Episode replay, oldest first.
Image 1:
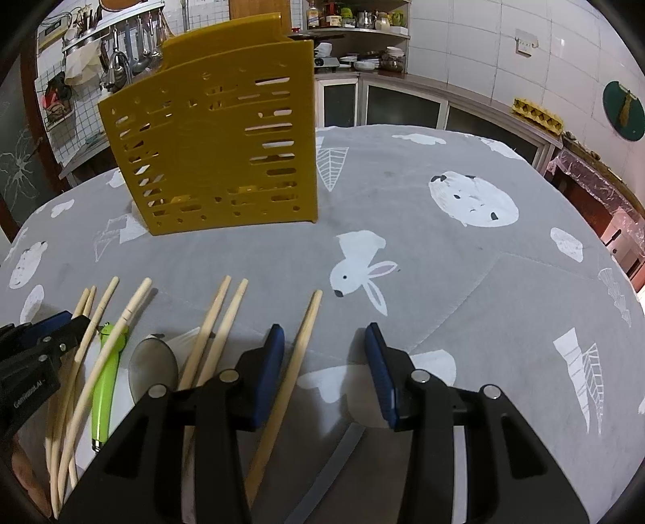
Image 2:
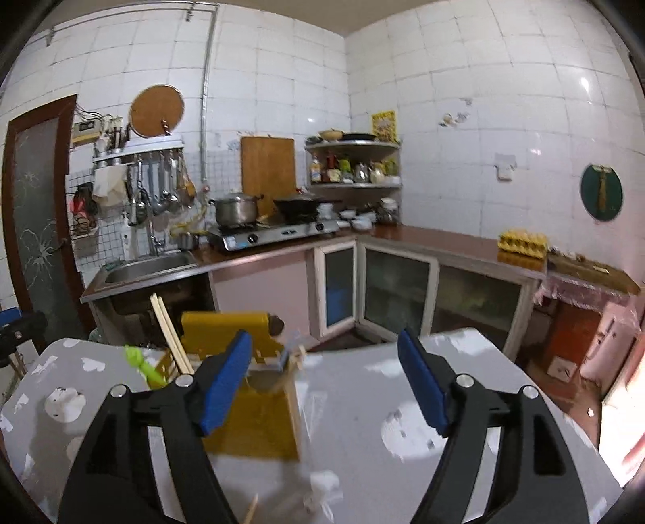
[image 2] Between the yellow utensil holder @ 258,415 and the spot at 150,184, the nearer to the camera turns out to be the yellow utensil holder @ 258,415.
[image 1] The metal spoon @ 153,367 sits 0.101 m from the camera.
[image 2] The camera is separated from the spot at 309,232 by 1.377 m.
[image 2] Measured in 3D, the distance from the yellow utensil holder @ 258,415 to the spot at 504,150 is 1.736 m.
